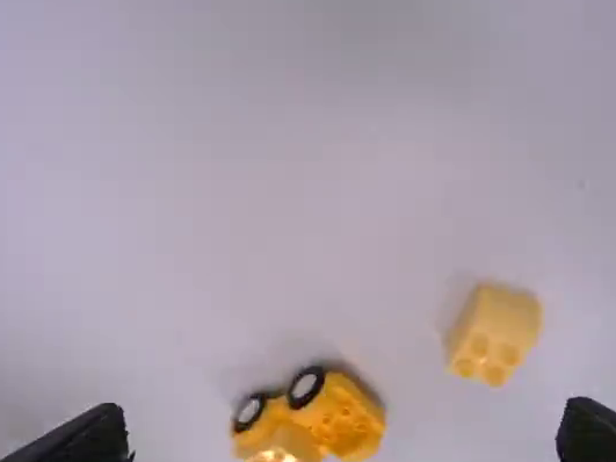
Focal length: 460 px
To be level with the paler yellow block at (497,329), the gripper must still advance 11.5 cm.
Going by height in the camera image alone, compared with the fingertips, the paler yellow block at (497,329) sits higher.
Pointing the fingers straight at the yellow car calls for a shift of 3.5 cm left and 14.1 cm down.
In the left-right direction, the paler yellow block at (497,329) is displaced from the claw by 7.4 cm right.
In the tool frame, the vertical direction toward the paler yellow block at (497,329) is down.
